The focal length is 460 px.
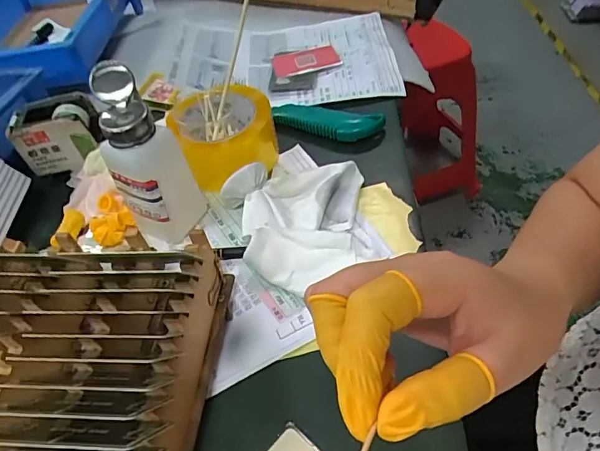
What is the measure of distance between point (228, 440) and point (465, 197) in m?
1.19

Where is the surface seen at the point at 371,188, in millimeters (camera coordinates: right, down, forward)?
(69, -36, 447)

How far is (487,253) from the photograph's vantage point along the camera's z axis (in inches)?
48.95

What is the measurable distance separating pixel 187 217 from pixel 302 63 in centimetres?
26.6

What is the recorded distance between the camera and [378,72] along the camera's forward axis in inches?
22.58

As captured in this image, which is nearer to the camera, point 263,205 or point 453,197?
point 263,205

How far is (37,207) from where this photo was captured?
49.6 centimetres

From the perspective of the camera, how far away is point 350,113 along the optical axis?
19.97 inches

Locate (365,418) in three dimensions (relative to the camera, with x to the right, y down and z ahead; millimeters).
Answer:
(24, 70, 168)

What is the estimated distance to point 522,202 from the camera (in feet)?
4.49

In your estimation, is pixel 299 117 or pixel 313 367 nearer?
pixel 313 367

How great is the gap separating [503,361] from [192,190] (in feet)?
1.07

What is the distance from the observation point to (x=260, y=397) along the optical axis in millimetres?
326

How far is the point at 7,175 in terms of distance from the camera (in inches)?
17.92

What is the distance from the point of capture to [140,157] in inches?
14.77

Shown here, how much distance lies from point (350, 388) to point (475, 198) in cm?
129.1

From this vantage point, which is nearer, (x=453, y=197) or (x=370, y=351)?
(x=370, y=351)

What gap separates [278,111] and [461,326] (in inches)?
15.13

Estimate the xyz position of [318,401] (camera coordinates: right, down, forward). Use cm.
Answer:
(1.3, 12.1, 31.7)

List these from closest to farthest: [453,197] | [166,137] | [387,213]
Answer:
1. [166,137]
2. [387,213]
3. [453,197]

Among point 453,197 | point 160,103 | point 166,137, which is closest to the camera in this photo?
point 166,137

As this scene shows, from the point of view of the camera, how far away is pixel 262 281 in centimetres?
38.6

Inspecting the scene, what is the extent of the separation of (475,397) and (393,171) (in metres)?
0.32
